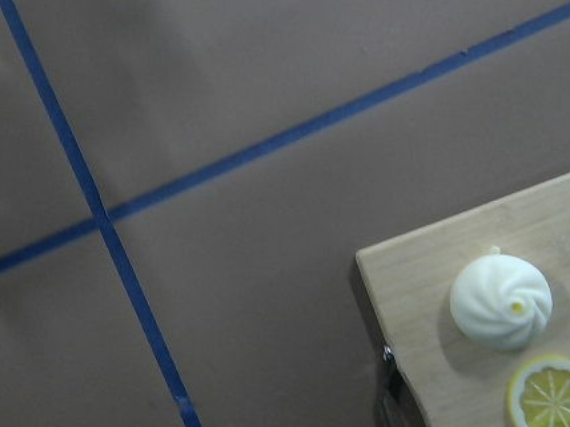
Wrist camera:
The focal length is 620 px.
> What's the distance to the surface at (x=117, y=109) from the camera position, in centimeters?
41.3
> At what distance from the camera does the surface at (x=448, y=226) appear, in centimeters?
40.1
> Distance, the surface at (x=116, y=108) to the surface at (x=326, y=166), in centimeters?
14.7
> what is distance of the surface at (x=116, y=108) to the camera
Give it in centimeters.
41.3
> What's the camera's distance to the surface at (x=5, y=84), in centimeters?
41.1
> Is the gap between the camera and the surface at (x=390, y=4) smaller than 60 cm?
yes
